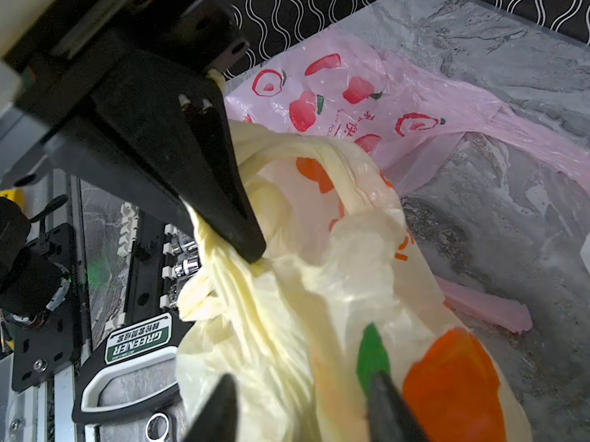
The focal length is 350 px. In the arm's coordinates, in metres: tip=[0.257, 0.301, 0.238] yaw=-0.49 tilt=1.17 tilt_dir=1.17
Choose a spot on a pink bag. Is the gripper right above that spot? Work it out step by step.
Pink bag: at (387, 108)
Where the gripper would land: (316, 407)
Offset right in the picture ≈ 0.070 m
Offset up in the picture ≈ 0.366 m
Picture right, in the arm's axes = (cos(yaw), sin(yaw)) = (cos(-0.49), sin(-0.49)) = (0.882, -0.471)
Picture up, in the arm's axes = (-sin(yaw), cos(yaw)) = (0.471, 0.882)
Move = offset right × picture right + offset up × picture up = 0.070 × (0.882, -0.471) + 0.366 × (0.471, 0.882) = (0.234, 0.290) m
Goal = tip + move = (0.257, 0.301) + (0.234, 0.290) = (0.491, 0.591) m
Distance to move = √(0.234² + 0.290²) = 0.373 m
Lined up (within 0.02 m)? 0.373 ≥ 0.02, so no
